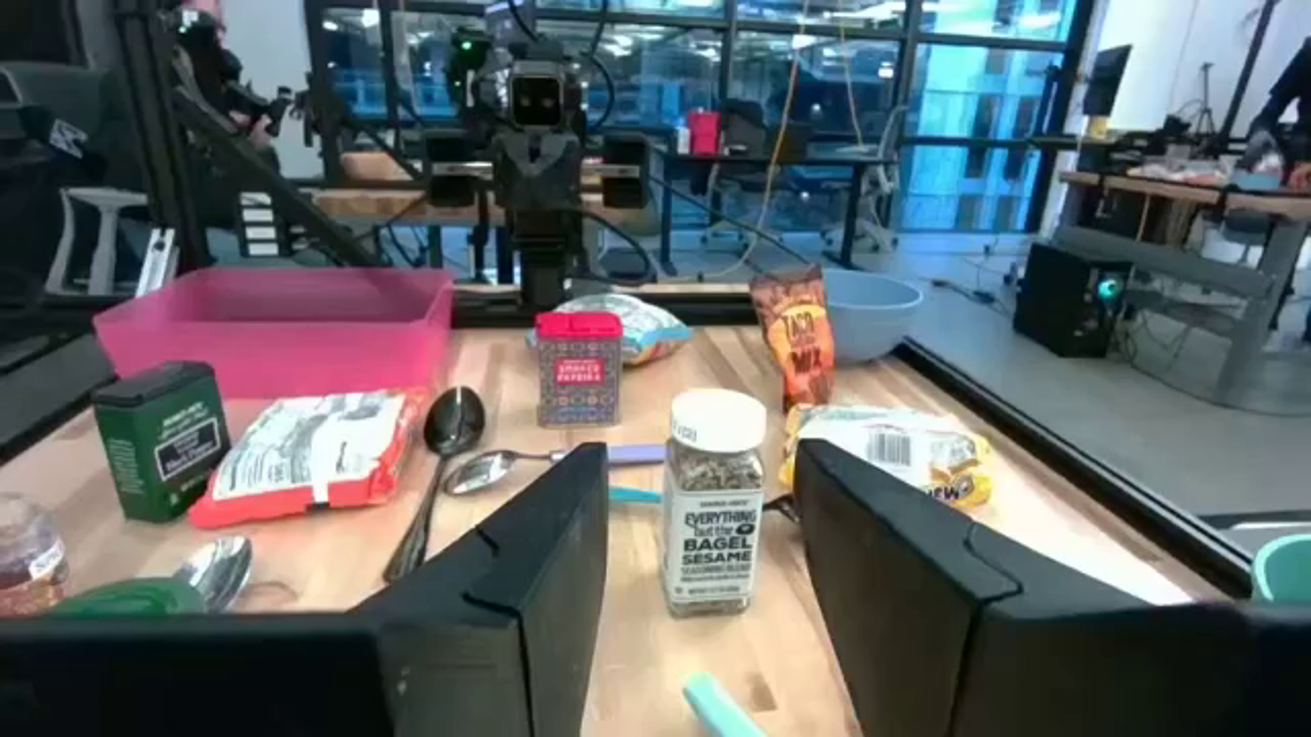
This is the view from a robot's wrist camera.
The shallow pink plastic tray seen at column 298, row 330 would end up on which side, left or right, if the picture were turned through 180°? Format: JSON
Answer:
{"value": "right"}
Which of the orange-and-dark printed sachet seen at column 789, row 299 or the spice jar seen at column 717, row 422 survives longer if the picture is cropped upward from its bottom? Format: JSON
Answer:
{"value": "the orange-and-dark printed sachet"}
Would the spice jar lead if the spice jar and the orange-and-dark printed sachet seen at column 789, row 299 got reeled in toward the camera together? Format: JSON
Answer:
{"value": "yes"}
